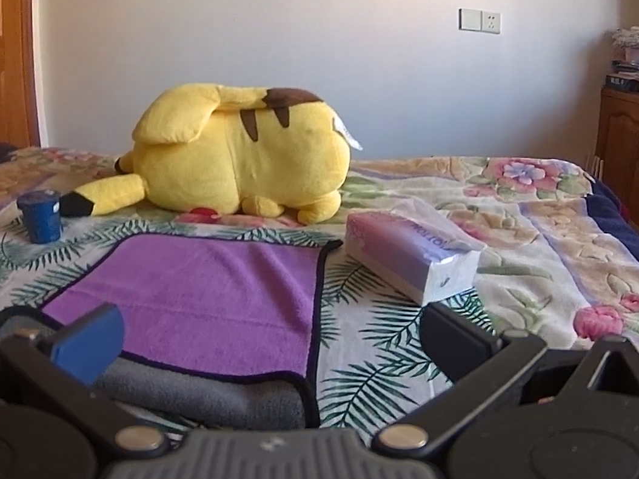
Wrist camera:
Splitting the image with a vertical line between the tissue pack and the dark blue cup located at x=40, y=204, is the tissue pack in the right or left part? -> Right
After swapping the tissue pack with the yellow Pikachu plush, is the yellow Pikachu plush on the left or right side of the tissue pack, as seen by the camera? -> Right
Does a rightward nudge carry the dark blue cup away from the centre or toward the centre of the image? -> Toward the centre
